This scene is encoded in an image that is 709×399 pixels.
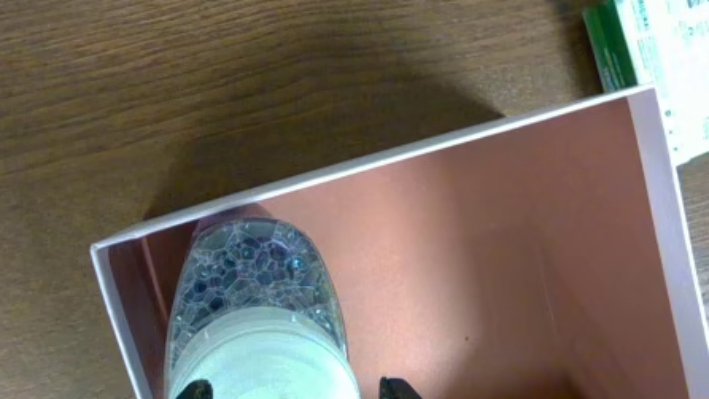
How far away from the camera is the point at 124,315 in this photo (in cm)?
15.0

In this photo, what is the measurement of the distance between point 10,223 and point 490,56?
0.801 feet

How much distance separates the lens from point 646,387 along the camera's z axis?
0.748ft

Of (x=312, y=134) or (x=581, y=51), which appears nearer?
(x=312, y=134)

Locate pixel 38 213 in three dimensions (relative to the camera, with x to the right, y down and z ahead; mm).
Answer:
(-144, 6, 222)

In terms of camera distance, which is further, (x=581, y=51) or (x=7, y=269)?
(x=581, y=51)

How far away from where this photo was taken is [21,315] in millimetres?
221

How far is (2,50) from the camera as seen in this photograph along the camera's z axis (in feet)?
0.71

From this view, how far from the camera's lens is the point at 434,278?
0.875 feet

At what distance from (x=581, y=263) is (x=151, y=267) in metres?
0.20

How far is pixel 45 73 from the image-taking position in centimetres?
22.1

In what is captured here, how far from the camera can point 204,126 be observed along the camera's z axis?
239 mm

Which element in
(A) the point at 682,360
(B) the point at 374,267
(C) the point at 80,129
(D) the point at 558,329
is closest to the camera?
(A) the point at 682,360

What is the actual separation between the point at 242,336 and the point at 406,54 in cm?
18.7

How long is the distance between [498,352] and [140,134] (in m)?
0.21

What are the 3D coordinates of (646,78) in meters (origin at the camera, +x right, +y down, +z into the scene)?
(0.137, -0.057, 0.261)

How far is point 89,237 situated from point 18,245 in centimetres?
3.2

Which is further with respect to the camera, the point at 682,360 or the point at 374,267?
the point at 374,267

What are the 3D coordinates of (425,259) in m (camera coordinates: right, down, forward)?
(0.035, 0.031, 0.265)

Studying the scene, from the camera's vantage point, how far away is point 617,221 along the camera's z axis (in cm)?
22.0

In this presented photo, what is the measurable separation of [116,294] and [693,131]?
0.887ft

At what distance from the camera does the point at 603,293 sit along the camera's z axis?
0.24 metres

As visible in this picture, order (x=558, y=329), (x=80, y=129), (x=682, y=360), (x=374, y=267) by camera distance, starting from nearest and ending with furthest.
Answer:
(x=682, y=360) → (x=80, y=129) → (x=374, y=267) → (x=558, y=329)
